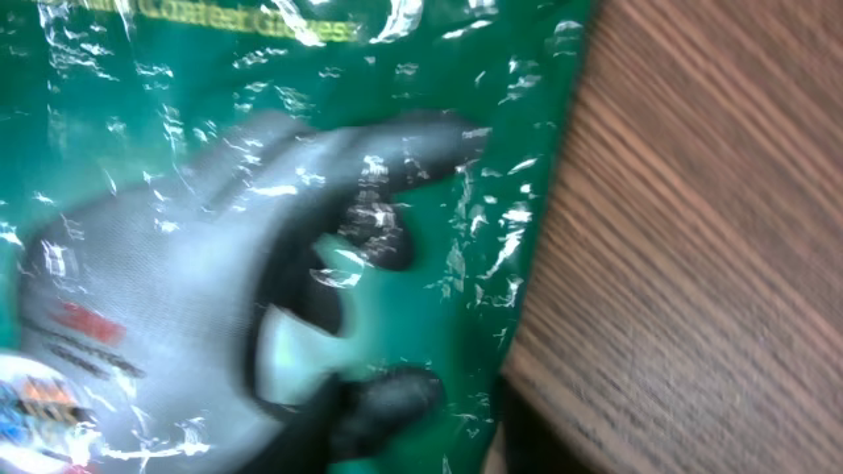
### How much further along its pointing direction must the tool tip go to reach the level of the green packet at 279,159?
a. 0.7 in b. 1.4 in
a

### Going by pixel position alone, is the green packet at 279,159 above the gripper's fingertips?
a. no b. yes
b

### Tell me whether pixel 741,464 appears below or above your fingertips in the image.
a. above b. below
b

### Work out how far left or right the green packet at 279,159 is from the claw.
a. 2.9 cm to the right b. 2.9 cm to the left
b

